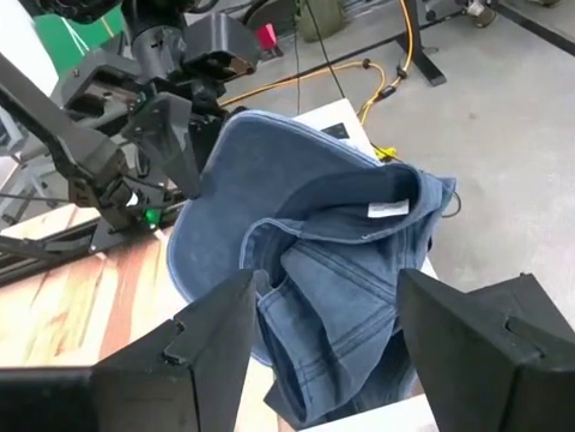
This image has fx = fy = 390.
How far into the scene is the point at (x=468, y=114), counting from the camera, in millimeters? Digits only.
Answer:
1906
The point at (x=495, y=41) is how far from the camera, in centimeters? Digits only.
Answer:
228.3
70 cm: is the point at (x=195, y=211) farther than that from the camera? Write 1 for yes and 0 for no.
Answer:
0
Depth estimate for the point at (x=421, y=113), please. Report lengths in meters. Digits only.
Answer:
2.055
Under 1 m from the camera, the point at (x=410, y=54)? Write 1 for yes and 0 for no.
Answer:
0
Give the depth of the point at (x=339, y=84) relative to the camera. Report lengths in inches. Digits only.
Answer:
100.8
